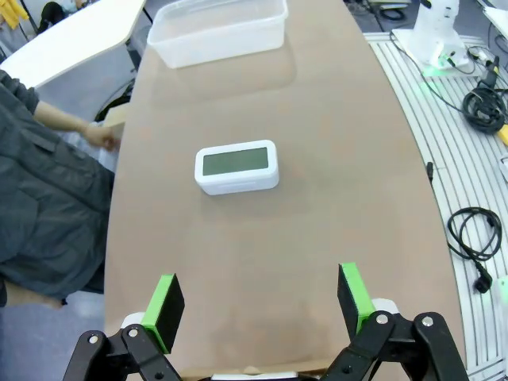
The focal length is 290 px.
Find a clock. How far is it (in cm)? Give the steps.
Location: (236, 167)
Edge pixels: (194, 172), (277, 163)
Apparent size = sqrt((277 - 194)**2 + (172 - 163)**2) = 83 px
Actual size ~ 13.6 cm
Distance from the camera = focal length * actual size / apparent size = 290 * 13.6 / 83 = 47.5 cm
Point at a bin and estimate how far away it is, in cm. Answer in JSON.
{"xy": [219, 43], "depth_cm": 58.7}
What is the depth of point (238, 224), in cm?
47.1
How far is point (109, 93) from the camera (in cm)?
213.6
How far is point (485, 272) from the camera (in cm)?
44.9
